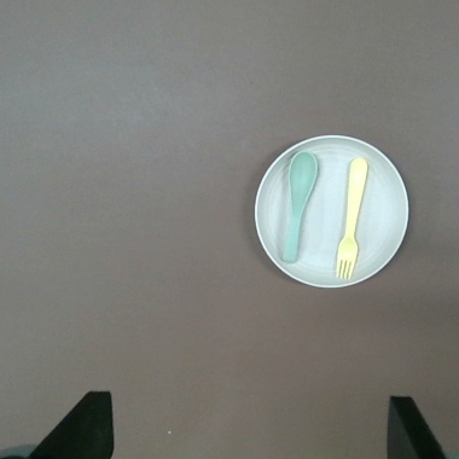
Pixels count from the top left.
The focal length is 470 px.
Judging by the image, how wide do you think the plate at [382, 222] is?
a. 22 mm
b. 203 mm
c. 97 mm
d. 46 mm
b.
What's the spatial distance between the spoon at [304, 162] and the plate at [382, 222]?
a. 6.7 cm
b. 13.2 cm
b.
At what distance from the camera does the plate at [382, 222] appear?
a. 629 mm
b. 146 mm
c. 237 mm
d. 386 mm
a.
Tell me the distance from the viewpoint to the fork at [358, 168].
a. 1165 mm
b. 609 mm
b.
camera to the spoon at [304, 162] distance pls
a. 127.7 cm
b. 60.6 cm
b.
